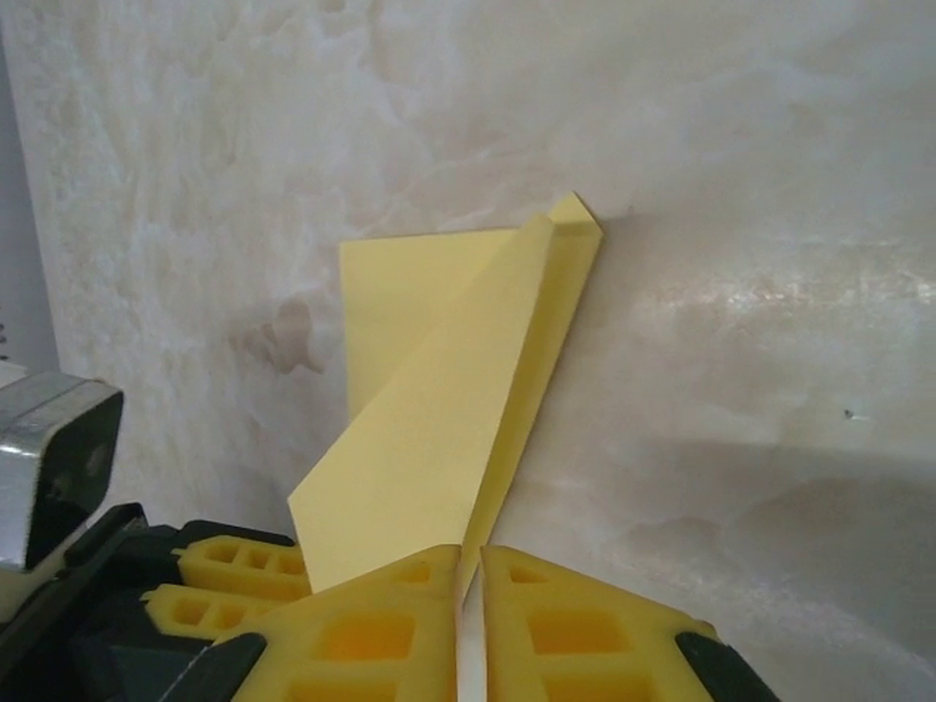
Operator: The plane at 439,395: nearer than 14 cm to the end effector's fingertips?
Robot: Yes.
